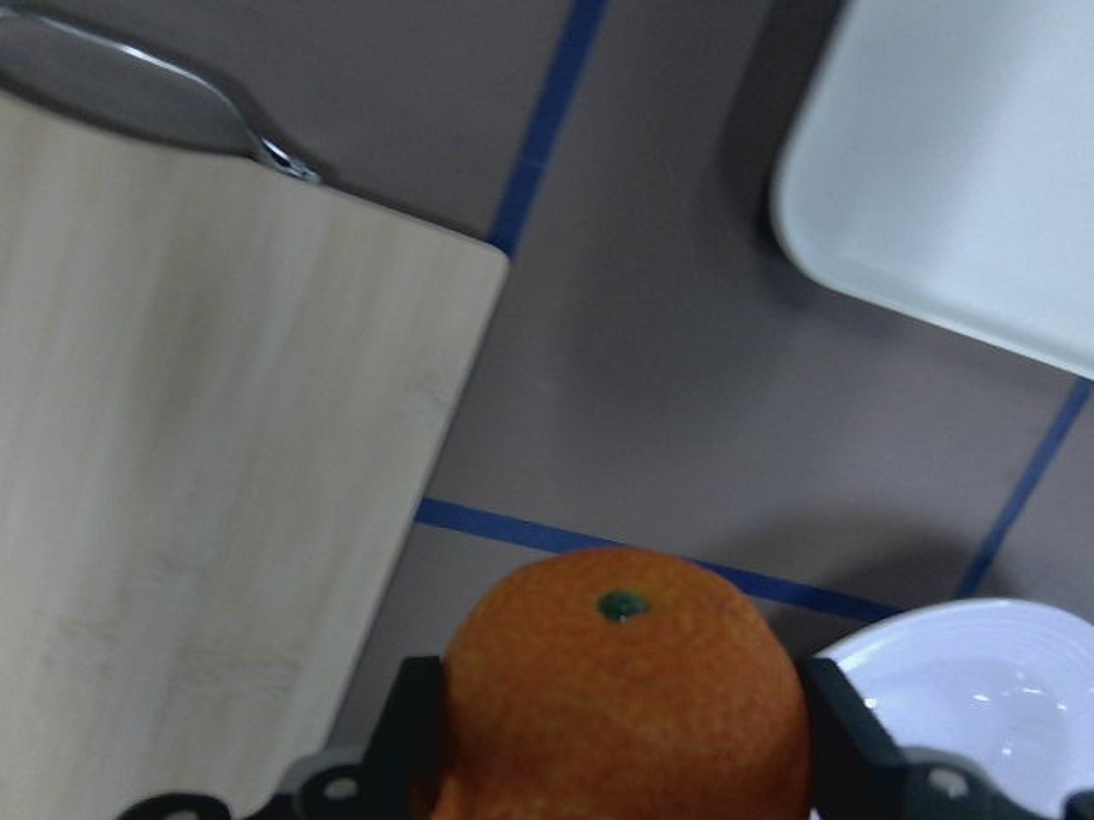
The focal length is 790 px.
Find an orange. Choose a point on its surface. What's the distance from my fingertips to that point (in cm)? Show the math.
Where the fingertips would meet: pixel (613, 697), depth ≈ 16.0 cm
Orange: pixel (621, 687), depth ≈ 12.6 cm
Forward = object depth - fingertip depth = 12.6 - 16.0 = -3.4 cm
Right of the fingertips ≈ -0.1 cm
Down from the fingertips ≈ -1.4 cm
Straight-line distance = √(forward² + right² + down²) = √((-3.4)² + (-0.1)² + (-1.4)²) = 3.7 cm
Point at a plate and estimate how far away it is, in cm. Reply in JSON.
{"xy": [982, 682], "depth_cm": 32.9}
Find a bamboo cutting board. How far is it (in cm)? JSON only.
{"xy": [236, 342], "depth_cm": 22.7}
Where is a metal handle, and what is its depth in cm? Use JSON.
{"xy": [264, 149], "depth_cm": 21.7}
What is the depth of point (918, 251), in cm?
28.0
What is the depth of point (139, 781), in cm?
27.0
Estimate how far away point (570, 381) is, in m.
0.27
